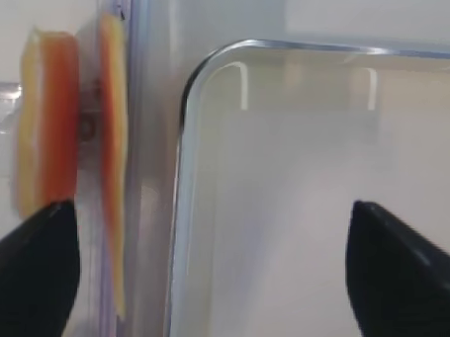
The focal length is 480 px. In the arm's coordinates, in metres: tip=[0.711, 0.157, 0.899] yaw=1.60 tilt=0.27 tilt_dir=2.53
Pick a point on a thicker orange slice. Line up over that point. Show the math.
Thicker orange slice: pixel (48, 126)
Going straight down, the gripper lands at: (171, 130)
Offset right in the image ≈ -0.041 m
Offset up in the image ≈ 0.021 m
Image right, in the arm's axes = (cos(yaw), sin(yaw)) = (cos(1.60), sin(1.60)) = (-0.029, 1.000)
Image up, in the arm's axes = (-sin(yaw), cos(yaw)) = (-1.000, -0.029)
Move = offset right × image right + offset up × image up = -0.041 × (-0.029, 1.000) + 0.021 × (-1.000, -0.029) = (-0.020, -0.042) m
Goal = tip + move = (0.711, 0.157) + (-0.020, -0.042) = (0.691, 0.115) m
Distance to move = √((-0.020)² + (-0.042)²) = 0.047 m
Already lined up (within 0.02 m)? 0.047 ≥ 0.02, so no
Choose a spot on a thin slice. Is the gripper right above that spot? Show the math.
Thin slice: pixel (115, 180)
Going straight down, the gripper lands at: (171, 130)
Offset right in the image ≈ -0.024 m
Offset up in the image ≈ 0.005 m, ignoring height (the point only appears below the landing spot because of the viewpoint)
Image right, in the arm's axes = (cos(yaw), sin(yaw)) = (cos(1.60), sin(1.60)) = (-0.029, 1.000)
Image up, in the arm's axes = (-sin(yaw), cos(yaw)) = (-1.000, -0.029)
Move = offset right × image right + offset up × image up = -0.024 × (-0.029, 1.000) + 0.005 × (-1.000, -0.029) = (-0.004, -0.024) m
Goal = tip + move = (0.711, 0.157) + (-0.004, -0.024) = (0.707, 0.133) m
Distance to move = √((-0.004)² + (-0.024)²) = 0.024 m
Lined up (within 0.02 m)? 0.024 ≥ 0.02, so no
